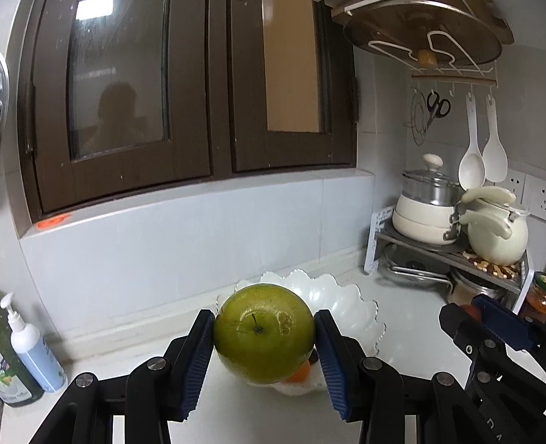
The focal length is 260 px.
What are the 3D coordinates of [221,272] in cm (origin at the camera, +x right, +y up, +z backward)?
(-9.7, -9.5, -47.0)

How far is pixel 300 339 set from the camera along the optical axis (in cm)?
9.8

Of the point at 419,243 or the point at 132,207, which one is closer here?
the point at 132,207

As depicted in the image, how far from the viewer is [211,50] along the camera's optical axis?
40.4cm

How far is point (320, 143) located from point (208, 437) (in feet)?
2.046

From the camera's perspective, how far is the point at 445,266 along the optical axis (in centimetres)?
56.7

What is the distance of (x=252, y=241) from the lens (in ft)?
1.597

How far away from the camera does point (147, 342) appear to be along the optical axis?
398 mm

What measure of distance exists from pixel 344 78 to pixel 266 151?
31.5 cm

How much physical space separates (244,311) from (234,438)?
27.4 cm

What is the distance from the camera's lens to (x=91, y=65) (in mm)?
302

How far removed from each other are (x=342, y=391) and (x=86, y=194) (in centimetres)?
46.9

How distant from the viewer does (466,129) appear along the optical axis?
0.424 m

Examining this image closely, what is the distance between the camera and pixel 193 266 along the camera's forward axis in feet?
1.431

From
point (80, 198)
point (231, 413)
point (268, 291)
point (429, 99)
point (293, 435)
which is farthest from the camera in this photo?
point (429, 99)

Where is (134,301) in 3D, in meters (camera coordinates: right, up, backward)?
(-0.246, -0.136, -0.388)

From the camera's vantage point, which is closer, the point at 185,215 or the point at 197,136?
the point at 185,215

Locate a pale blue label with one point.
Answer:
(37,356)
